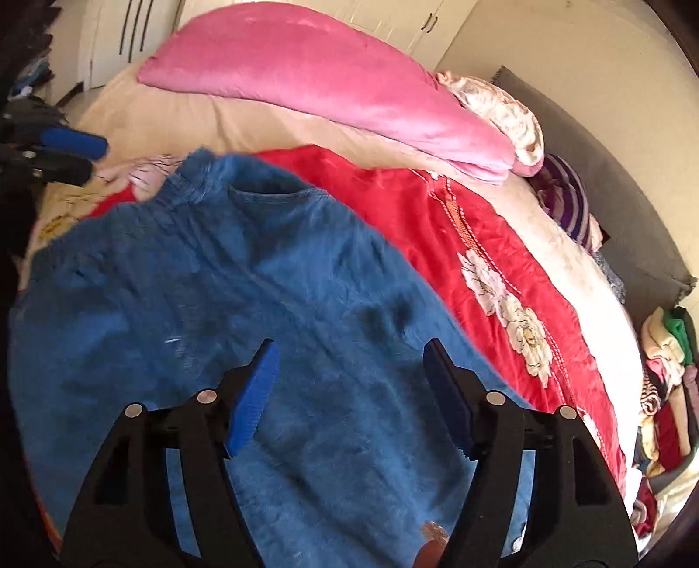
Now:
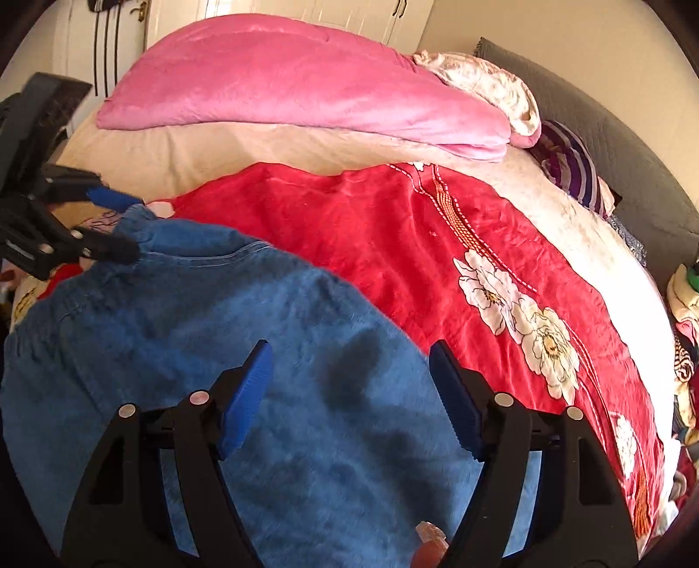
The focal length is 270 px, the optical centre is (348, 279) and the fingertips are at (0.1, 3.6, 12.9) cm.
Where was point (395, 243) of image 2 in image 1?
[416, 230]
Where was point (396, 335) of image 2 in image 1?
[427, 293]
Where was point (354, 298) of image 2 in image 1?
[399, 260]
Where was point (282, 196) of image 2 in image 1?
[334, 176]
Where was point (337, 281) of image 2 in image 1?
[388, 243]
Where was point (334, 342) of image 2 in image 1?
[377, 293]
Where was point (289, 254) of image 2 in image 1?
[347, 208]
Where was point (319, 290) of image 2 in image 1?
[372, 249]
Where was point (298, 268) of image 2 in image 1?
[354, 225]
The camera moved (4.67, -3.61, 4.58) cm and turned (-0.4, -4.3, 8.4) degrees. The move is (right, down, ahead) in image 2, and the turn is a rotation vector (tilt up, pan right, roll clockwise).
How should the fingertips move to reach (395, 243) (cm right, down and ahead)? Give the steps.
Match in image 1: (416, 230)
Lens distortion: small
With the camera's turn undone = (416, 230) rotated by (0.4, 4.3, -8.4) degrees = (430, 216)
Shift in x = 430 - 395 = 35 px
Pixels from centre = 430 - 348 = 82 px
Depth = (focal length * move right - pixels from centre * move ahead) / shift = (270 * 4.67 - 82 * 4.58) / 35 = (1260.9 - 375.56) / 35 = 885.34 / 35 = 25.3 cm
Right of the camera: about 4.5 cm
Down from the camera: about -3.5 cm
From the fingertips = (right, down, depth) - fingertips = (4.5, -3.5, 25.3) - (0.1, 3.6, 12.9) = (4.4, -7.1, 12.4) cm
Would closing now pinch that exact spot? no
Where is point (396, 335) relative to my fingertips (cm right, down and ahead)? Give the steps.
Match in image 1: (427, 293)
Lens distortion: small
With the camera's turn undone = (427, 293) rotated by (0.4, 4.3, -8.4) degrees = (451, 278)
Shift in y = 278 - 335 = -57 px
Pixels from centre = 278 - 279 = -1 px
Depth = (focal length * move down - pixels from centre * move ahead) / shift = (270 * (-3.61) - (-1) * 4.58) / (-57) = (-974.7 - (-4.58)) / (-57) = -970.12 / (-57) = 17.0 cm
Right of the camera = (x - centre x) * depth / focal length = (396 - 348) * 17.0 / 270 = 3.0 cm
Down from the camera = (y - centre y) * depth / focal length = (335 - 279) * 17.0 / 270 = 3.5 cm
From the fingertips = (right, down, depth) - fingertips = (3.0, 3.5, 17.0) - (0.1, 3.6, 12.9) = (2.9, -0.1, 4.1) cm
Would closing now pinch that exact spot? no
